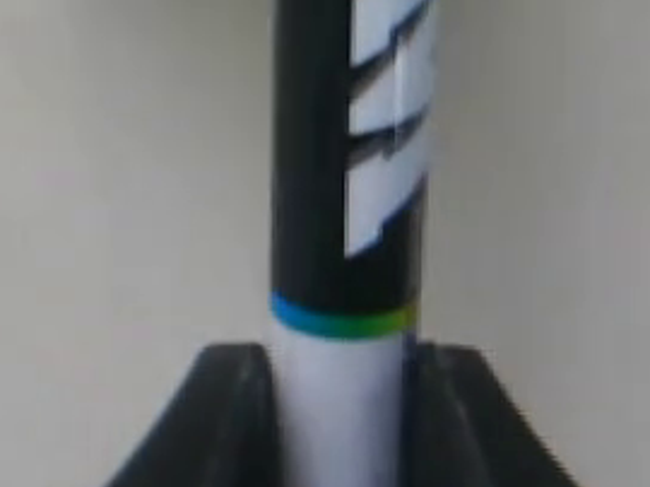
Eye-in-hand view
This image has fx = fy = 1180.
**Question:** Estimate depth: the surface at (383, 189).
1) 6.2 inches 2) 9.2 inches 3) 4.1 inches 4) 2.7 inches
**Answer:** 3

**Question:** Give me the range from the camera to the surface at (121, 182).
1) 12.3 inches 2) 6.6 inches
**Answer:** 2

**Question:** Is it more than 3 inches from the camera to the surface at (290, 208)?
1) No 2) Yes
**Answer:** 2

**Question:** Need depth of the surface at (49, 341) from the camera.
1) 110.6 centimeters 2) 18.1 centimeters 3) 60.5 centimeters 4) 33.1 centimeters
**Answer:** 2

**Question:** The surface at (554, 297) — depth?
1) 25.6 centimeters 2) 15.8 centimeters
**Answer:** 2

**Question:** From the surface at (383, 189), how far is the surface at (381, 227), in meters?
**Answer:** 0.004 meters

